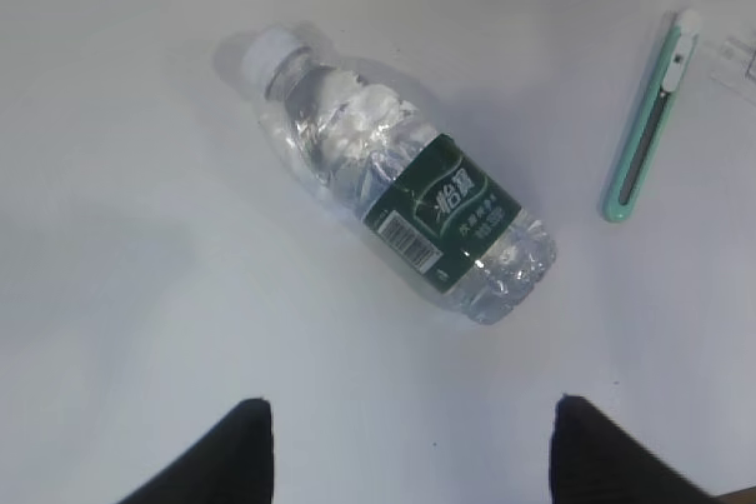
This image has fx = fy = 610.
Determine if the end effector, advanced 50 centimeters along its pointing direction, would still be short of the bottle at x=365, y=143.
no
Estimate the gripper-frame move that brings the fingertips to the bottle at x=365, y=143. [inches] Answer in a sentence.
Using the gripper's own axes, the move from the fingertips to the bottle at x=365, y=143 is 0.8 inches left, 1.1 inches up and 7.5 inches forward.
